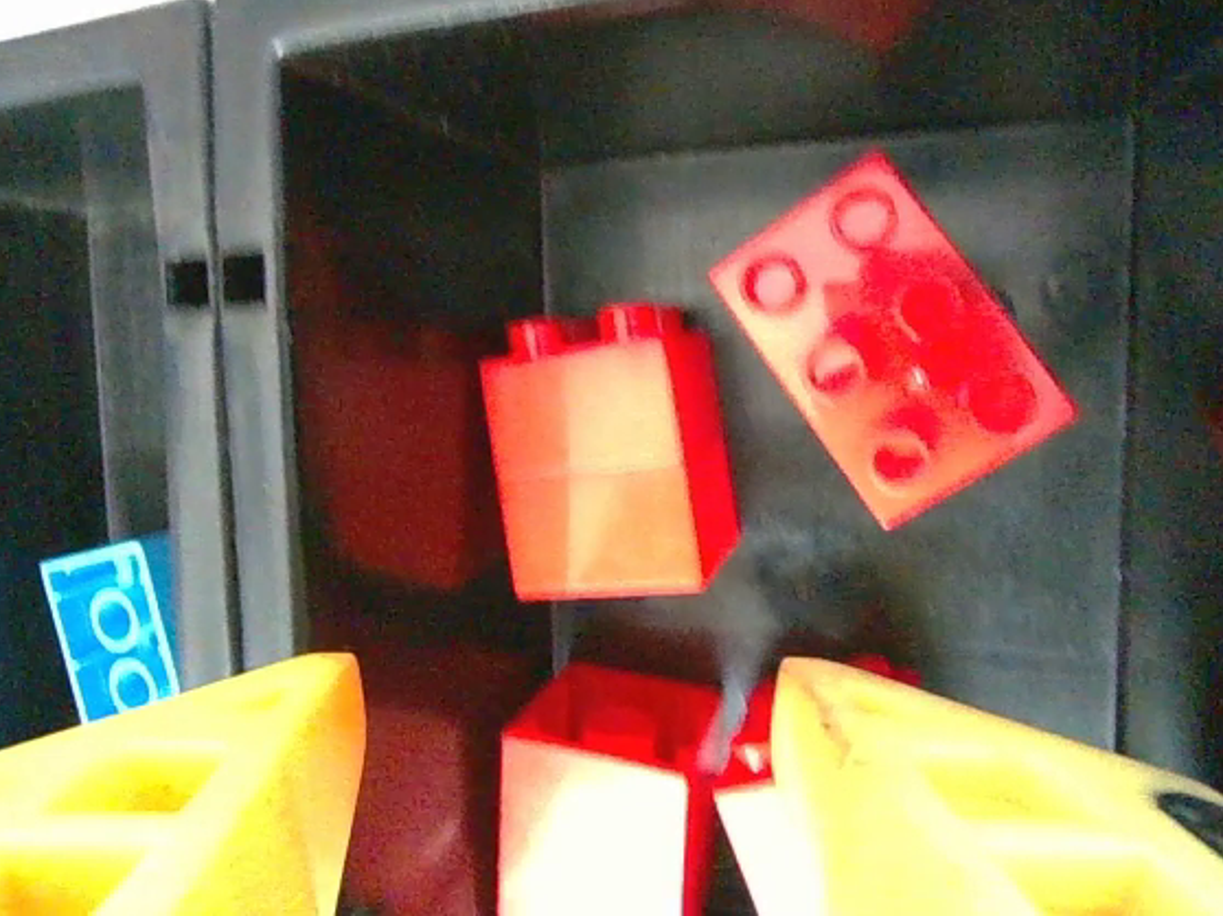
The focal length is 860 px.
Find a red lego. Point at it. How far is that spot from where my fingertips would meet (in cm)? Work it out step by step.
Where the fingertips would meet: at (569, 698), depth ≈ 9.4 cm
Red lego: at (915, 378), depth ≈ 12.5 cm
Forward = object depth - fingertip depth = 12.5 - 9.4 = 3.1 cm
Right of the fingertips ≈ 5.1 cm
Down from the fingertips ≈ -3.5 cm
Straight-line distance = √(forward² + right² + down²) = √(3.1² + 5.1² + (-3.5)²) = 6.9 cm
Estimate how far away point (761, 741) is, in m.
0.134
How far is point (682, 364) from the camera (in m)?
0.136
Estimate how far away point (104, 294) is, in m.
0.211
